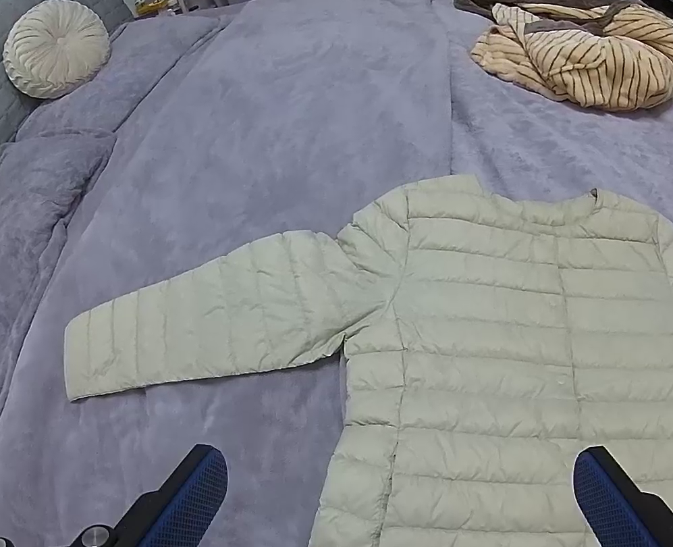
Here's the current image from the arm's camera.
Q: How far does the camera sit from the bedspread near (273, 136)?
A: 0.649 m
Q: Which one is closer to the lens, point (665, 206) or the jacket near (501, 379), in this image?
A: the jacket near (501, 379)
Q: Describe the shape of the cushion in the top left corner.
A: It is round, with pleats running out from its centre.
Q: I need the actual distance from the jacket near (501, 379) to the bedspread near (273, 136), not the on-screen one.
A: 0.506 m
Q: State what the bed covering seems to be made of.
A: Soft, plush fabric, like fleece
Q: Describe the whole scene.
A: A pale green quilted jacket lies spread out on a greyish-purple plush bed cover, with one sleeve stretched out to the left. A round cream cushion sits in the top left corner, and a bundled beige fabric with dark stripes lies at the top right. Two dark blue gripper fingers reach in from the bottom of the view.
